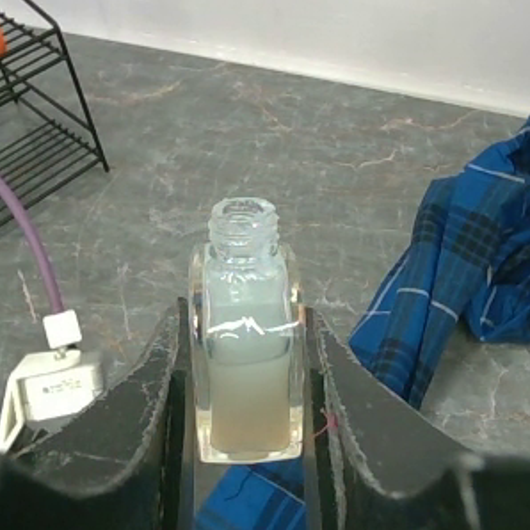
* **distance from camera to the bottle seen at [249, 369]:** 12.9 cm
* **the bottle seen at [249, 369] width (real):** 2.0 cm
